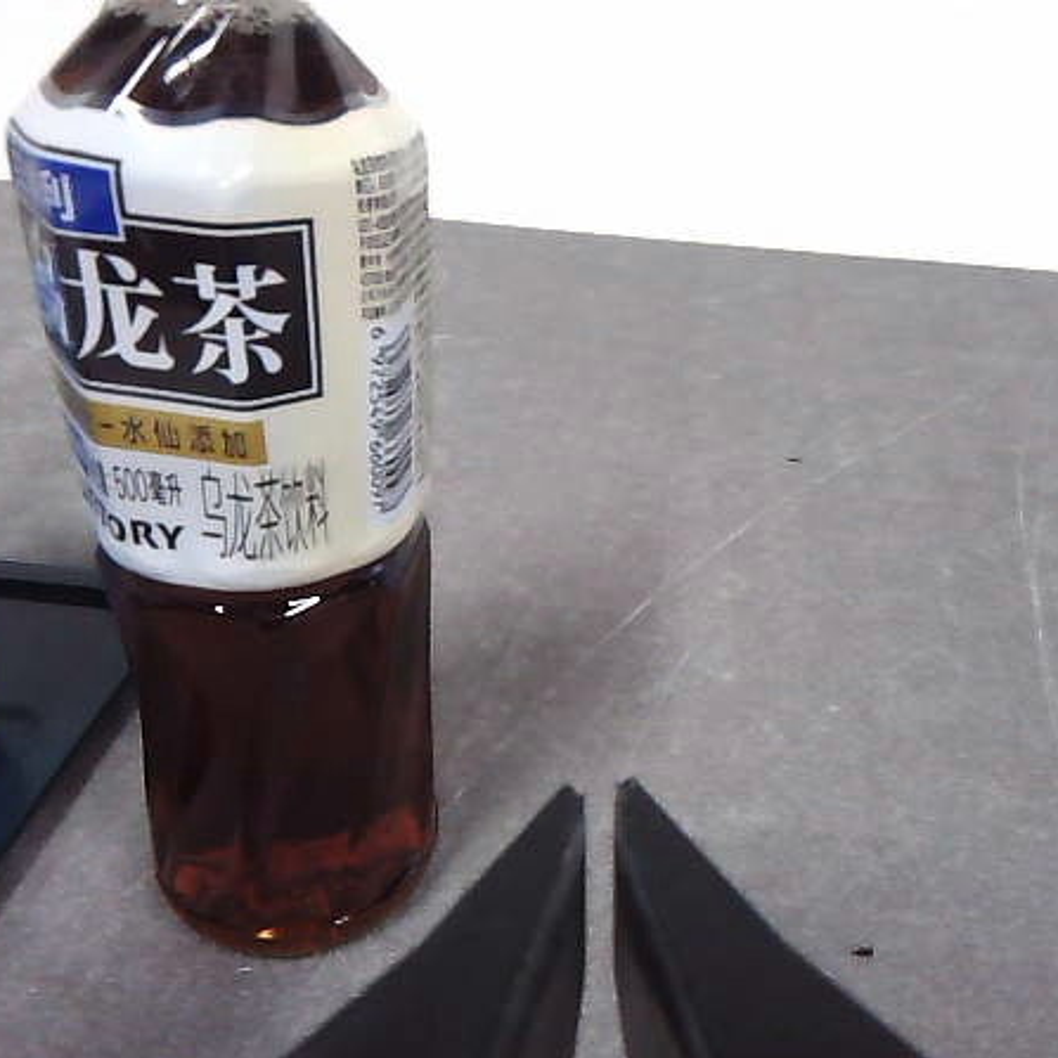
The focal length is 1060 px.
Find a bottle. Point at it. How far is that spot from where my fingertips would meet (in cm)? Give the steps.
Where the fingertips would meet: at (602, 820), depth ≈ 12.3 cm
Bottle: at (221, 178), depth ≈ 14.6 cm
Ahead = object depth - fingertip depth = 14.6 - 12.3 = 2.3 cm
Right of the fingertips ≈ -5.2 cm
Down from the fingertips ≈ -8.2 cm
Straight-line distance = √(ahead² + right² + down²) = √(2.3² + (-5.2)² + (-8.2)²) = 10.0 cm
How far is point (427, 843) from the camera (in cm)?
25.0
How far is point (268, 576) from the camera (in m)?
0.181
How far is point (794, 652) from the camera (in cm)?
33.9
